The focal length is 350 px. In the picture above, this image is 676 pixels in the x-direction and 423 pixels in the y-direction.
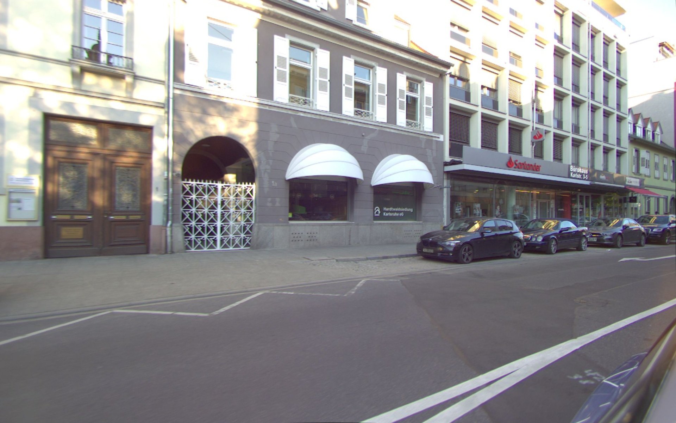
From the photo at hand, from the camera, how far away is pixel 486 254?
11243mm

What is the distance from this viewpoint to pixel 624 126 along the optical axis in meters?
30.3

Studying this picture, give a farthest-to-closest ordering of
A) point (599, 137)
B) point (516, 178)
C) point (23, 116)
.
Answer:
point (599, 137) → point (516, 178) → point (23, 116)

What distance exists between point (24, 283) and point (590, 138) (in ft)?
105

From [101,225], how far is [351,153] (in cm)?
850

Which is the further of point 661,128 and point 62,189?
point 661,128

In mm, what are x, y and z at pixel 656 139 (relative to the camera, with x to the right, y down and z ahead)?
(29133, -5866, 31488)

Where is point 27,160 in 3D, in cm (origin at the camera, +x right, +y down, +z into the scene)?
(-772, -113, 881)

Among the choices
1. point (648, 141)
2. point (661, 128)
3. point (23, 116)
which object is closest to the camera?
point (23, 116)

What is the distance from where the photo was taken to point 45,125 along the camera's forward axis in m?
9.17

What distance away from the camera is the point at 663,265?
33.9ft

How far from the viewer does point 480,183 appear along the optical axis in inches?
801

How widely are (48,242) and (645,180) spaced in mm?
38615

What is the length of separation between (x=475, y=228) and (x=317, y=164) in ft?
18.5

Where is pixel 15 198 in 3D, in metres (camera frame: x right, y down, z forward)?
(-7.89, -0.22, 8.66)

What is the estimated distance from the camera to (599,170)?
24.0 metres

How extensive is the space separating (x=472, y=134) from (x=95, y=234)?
17.6 meters

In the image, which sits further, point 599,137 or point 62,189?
point 599,137

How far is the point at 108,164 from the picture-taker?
9.95m

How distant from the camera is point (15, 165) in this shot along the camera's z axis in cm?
869

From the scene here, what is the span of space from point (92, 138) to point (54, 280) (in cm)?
447

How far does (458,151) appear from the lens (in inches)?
723

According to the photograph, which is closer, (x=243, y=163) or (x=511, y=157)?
(x=243, y=163)
